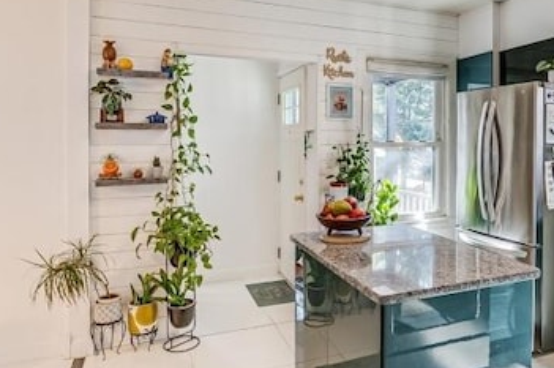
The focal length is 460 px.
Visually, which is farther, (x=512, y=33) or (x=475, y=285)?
(x=512, y=33)

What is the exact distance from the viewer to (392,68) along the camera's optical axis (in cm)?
412

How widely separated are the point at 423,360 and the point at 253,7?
305 centimetres

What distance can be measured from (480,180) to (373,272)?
191 centimetres

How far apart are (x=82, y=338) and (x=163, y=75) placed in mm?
1893

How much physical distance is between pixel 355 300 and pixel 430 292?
0.36m

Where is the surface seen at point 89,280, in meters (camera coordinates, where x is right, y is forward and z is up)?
(-1.25, 3.55, -0.64)

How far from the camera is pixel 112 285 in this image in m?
3.71

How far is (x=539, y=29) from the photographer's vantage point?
3460mm

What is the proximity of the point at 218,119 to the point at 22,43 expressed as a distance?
1.91m

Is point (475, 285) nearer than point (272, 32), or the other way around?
point (475, 285)

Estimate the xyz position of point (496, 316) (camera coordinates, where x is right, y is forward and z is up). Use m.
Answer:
(0.89, 1.78, -0.54)

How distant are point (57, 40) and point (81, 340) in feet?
6.67

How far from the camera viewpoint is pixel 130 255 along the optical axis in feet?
12.2

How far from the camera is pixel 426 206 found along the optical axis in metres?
4.45

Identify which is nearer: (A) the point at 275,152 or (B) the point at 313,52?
(B) the point at 313,52

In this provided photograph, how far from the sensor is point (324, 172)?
405 cm

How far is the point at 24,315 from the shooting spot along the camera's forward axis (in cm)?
347

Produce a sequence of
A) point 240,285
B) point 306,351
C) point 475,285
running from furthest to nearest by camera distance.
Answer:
point 240,285 → point 306,351 → point 475,285

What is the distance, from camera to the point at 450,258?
199 centimetres

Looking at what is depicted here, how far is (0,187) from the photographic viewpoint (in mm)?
3358

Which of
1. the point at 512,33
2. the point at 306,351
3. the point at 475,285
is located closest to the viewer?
the point at 475,285

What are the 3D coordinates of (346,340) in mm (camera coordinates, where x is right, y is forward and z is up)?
(307, 1990, -653)
